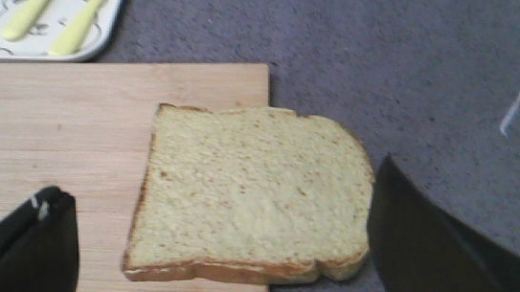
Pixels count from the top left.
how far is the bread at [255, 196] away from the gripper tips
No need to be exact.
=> 7 inches in a straight line.
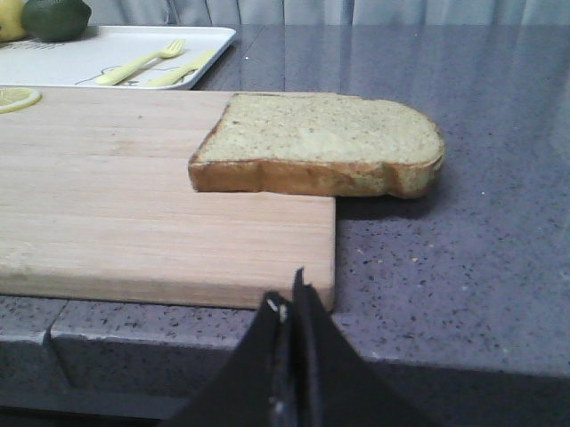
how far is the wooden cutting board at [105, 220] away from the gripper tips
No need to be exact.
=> 6 inches in a straight line.
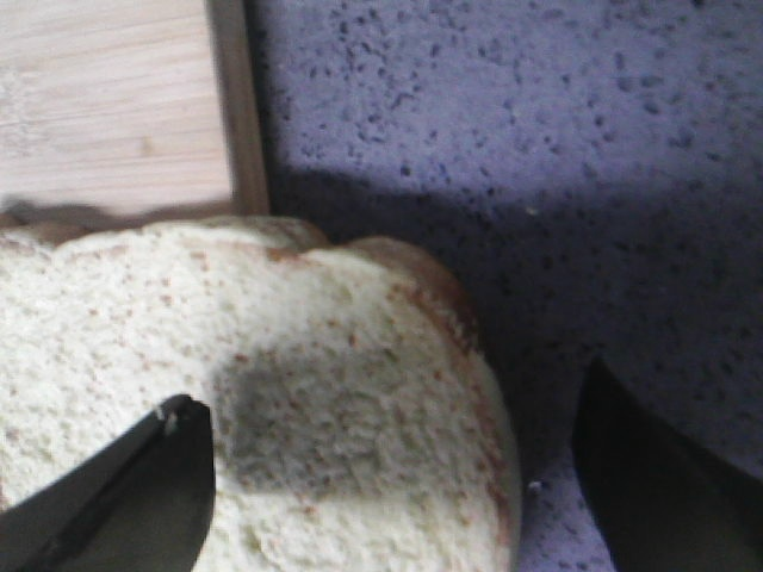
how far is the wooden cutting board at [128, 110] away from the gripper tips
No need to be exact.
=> 4 inches in a straight line.
